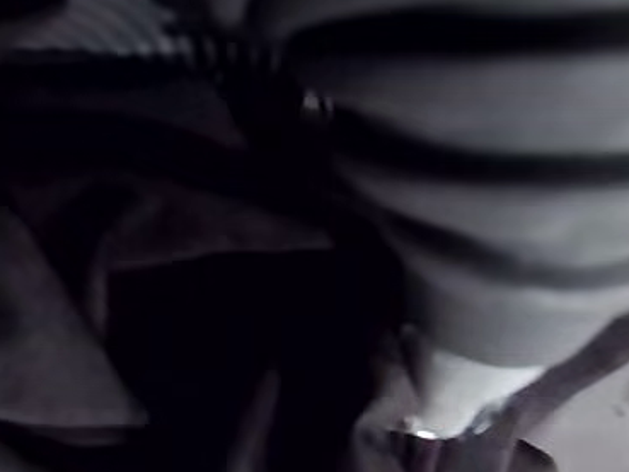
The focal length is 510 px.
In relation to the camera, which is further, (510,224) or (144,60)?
(144,60)

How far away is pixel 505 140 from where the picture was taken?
5.0 cm

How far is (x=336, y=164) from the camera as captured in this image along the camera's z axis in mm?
62

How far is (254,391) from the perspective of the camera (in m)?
0.089

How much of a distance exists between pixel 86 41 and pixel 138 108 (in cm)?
2.2

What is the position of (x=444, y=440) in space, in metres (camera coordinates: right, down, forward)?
(0.026, 0.042, 0.106)

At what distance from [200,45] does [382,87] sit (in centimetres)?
3.8

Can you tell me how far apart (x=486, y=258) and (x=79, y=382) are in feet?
0.212

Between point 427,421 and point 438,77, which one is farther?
point 427,421

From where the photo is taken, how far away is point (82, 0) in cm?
6.5

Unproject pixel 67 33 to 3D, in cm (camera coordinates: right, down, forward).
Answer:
(-3.3, -2.7, 6.8)

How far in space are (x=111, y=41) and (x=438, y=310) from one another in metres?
0.057

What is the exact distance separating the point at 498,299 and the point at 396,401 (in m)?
0.031

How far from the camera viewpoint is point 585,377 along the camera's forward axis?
0.167 metres

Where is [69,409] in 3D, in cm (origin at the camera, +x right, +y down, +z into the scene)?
(-4.1, 2.9, 7.8)

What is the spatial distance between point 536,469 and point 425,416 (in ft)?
0.385

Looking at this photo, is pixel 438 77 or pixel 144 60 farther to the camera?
pixel 144 60

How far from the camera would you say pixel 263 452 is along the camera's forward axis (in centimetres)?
8.5

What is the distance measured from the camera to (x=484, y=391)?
81 mm

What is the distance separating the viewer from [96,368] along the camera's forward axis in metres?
0.082

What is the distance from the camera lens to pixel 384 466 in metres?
0.088
